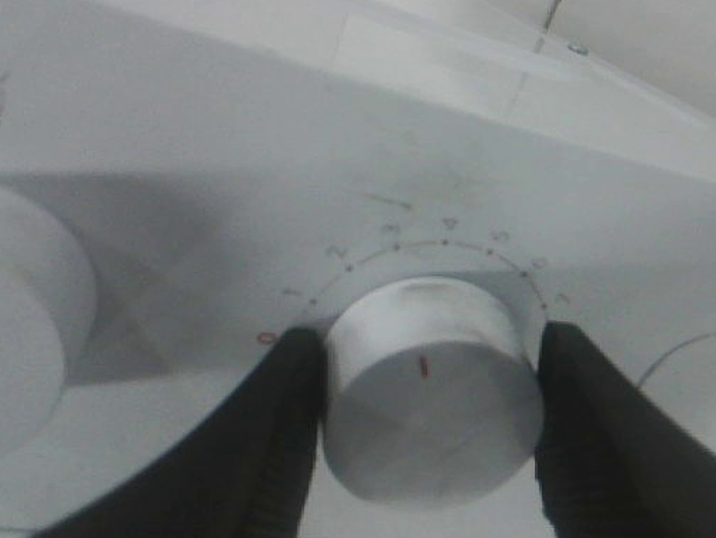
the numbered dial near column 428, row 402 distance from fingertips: 20 mm
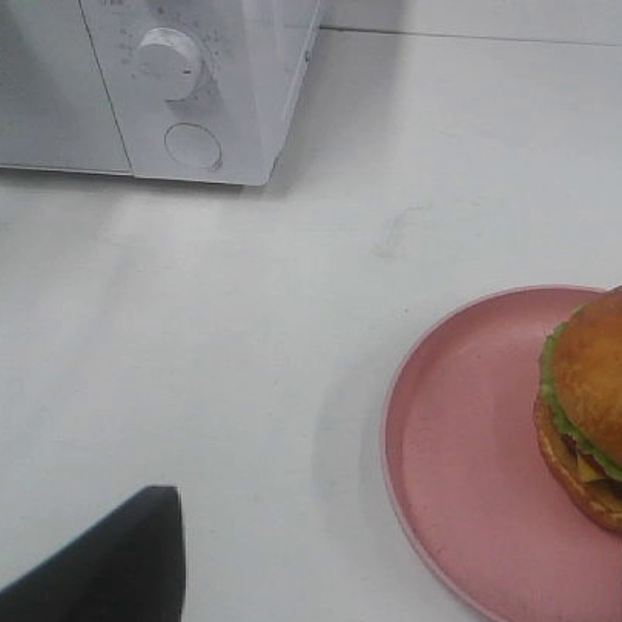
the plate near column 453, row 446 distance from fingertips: 290 mm
